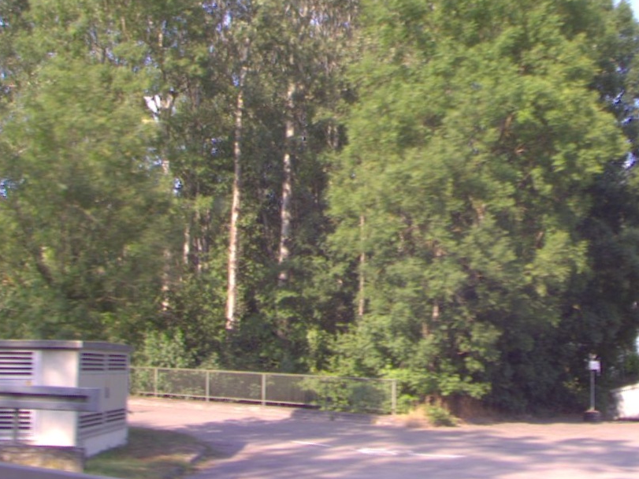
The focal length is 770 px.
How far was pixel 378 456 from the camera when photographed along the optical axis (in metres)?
14.8

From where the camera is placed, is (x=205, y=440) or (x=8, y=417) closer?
(x=8, y=417)

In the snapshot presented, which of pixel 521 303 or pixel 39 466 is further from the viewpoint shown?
pixel 521 303

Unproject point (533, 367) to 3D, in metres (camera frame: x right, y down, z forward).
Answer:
(7.36, 4.20, 25.84)

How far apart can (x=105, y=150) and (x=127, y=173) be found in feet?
2.11

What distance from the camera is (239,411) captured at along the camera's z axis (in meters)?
24.2

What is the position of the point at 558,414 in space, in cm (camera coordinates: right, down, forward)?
(950, 662, 2952)

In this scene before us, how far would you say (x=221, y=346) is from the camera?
104 ft

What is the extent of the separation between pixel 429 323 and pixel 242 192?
18.2m

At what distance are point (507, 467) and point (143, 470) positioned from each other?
6.39 m

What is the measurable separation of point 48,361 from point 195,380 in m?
16.0

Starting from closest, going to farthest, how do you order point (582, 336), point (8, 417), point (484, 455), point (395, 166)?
point (8, 417)
point (484, 455)
point (395, 166)
point (582, 336)

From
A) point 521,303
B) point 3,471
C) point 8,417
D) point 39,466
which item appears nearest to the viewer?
point 3,471

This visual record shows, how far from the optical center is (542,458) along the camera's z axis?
14.9 m

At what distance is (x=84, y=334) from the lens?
14925 millimetres

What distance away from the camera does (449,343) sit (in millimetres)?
22343

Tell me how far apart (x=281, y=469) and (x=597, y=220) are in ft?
61.6

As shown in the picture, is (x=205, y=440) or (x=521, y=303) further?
(x=521, y=303)

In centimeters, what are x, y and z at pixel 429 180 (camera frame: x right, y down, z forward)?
(293, -151, 2054)

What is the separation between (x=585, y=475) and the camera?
12.6 m

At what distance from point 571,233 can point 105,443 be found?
1669 cm

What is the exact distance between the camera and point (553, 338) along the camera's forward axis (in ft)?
90.6

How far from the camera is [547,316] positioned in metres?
23.3
